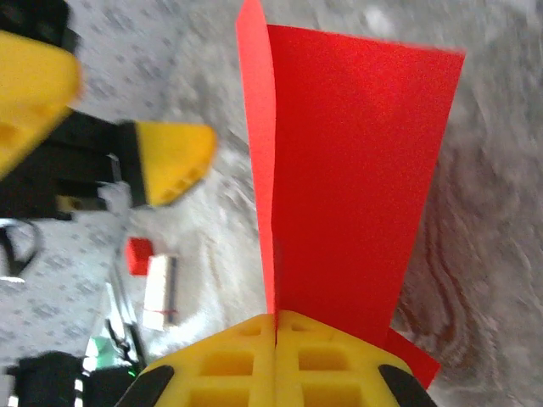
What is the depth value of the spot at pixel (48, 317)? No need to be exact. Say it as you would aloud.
twenty-seven inches

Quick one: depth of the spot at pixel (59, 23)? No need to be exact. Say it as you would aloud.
seven inches

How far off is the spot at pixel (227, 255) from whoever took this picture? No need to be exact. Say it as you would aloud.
thirteen inches

